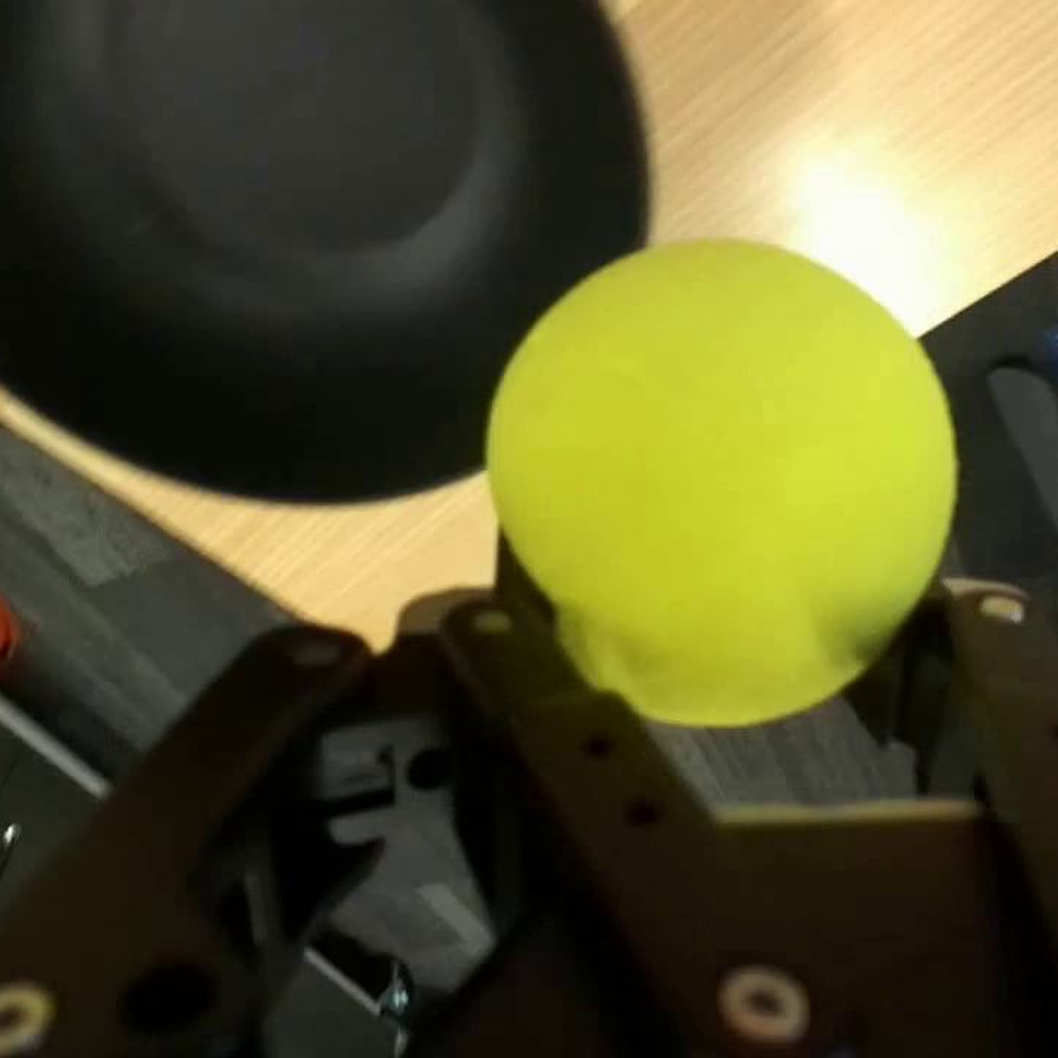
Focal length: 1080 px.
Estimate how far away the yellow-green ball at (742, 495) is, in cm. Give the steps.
Physical span ≈ 5.8 cm
Endpoints: (616, 262), (846, 686)
Span in pixels = sqrt((846 - 616)^2 + (686 - 262)^2) = 482 px
Depth = focal length * physical span / span in pixels = 1080 * 5.8 / 482 = 13.0 cm
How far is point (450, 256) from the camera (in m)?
0.289
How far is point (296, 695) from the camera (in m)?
0.107
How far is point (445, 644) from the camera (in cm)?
11.6
